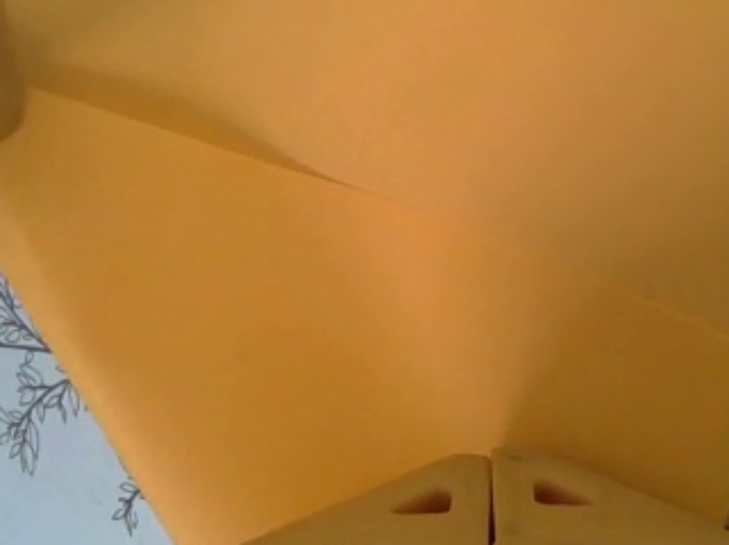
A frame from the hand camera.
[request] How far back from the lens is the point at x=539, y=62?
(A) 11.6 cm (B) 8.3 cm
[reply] B
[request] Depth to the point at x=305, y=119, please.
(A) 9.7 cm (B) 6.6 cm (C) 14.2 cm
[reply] A
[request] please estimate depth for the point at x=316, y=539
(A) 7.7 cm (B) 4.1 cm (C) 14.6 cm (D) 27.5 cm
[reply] A
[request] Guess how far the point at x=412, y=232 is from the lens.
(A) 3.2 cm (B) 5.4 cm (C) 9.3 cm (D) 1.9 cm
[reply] C
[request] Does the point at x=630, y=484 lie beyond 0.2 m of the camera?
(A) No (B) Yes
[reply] A
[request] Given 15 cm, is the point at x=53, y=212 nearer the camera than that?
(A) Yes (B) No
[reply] A
